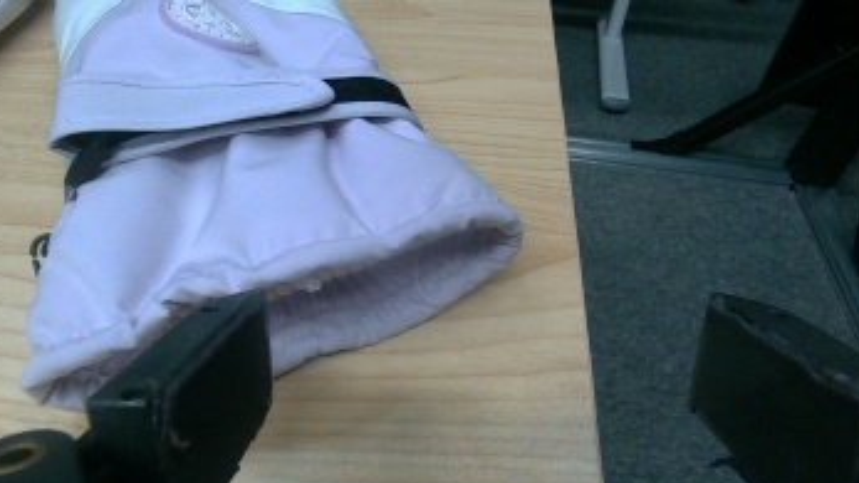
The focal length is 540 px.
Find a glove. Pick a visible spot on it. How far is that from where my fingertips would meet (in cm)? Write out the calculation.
Where the fingertips would meet: pixel (469, 328), depth ≈ 11.2 cm
Glove: pixel (263, 179), depth ≈ 12.7 cm
Ahead = object depth − fingertip depth = 12.7 − 11.2 = 1.5 cm
Right of the fingertips ≈ -4.8 cm
Down from the fingertips ≈ -3.4 cm
Straight-line distance = √(ahead² + right² + down²) = √(1.5² + (-4.8)² + (-3.4)²) = 6.1 cm
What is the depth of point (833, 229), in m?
1.080
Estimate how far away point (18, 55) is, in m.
0.233
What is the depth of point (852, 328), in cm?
92.7
